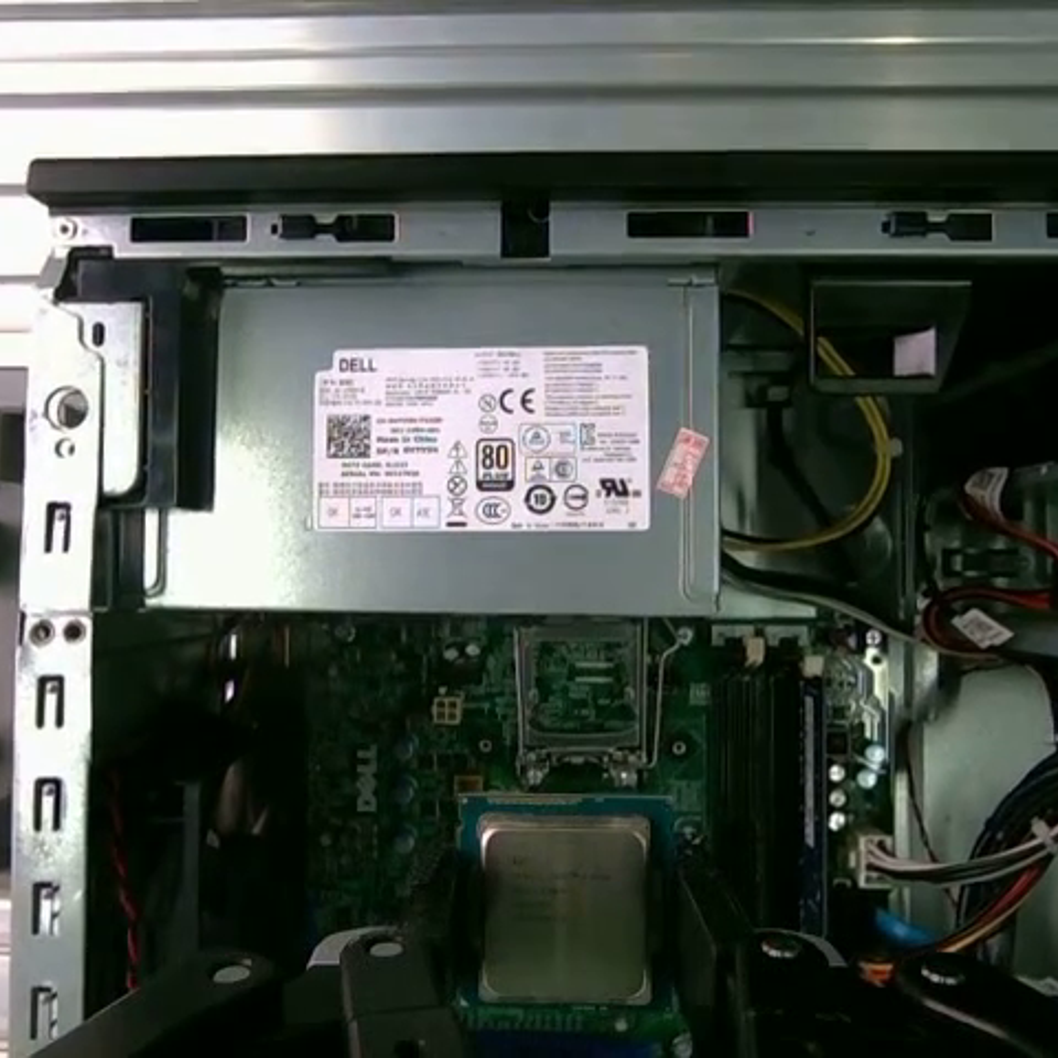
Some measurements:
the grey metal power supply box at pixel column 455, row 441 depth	8 inches.
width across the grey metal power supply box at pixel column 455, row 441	3 inches.
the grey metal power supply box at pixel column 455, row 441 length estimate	5 inches.
